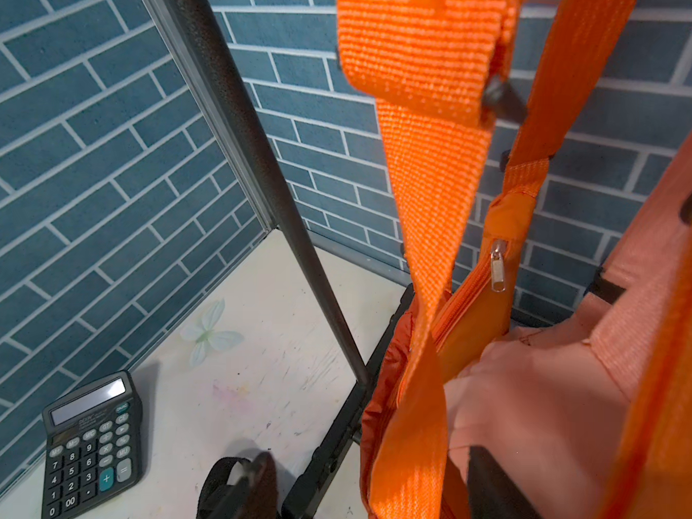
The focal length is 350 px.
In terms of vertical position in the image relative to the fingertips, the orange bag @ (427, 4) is further up.
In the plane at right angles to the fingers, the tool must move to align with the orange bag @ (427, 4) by 12 mm right and 100 mm up.
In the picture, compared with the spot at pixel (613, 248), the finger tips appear lower.
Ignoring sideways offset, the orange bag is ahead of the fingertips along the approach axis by 17 mm.
